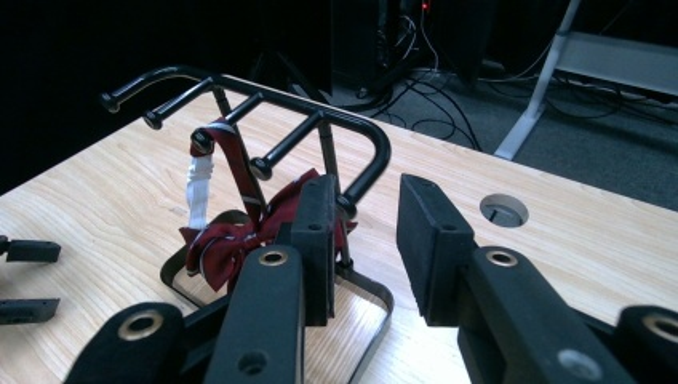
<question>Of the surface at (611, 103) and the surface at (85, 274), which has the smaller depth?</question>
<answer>the surface at (85, 274)</answer>
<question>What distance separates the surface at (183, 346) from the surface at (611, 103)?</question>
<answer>approximately 209.6 cm</answer>
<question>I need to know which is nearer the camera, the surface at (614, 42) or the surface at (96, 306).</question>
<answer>the surface at (96, 306)</answer>
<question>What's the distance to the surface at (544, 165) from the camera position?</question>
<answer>approximately 135.5 cm</answer>
